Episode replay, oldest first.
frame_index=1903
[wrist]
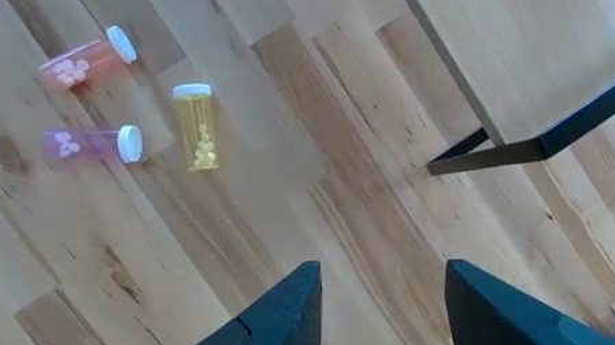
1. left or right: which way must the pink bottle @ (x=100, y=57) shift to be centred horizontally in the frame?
right
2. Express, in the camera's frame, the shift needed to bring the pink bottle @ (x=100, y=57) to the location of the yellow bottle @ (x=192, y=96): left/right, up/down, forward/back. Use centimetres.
right 7.0, down 2.9 and forward 0.1
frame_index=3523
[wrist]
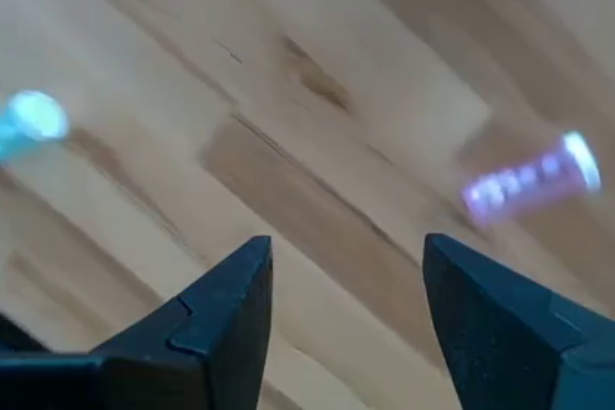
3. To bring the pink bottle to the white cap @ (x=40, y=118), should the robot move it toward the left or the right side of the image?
left
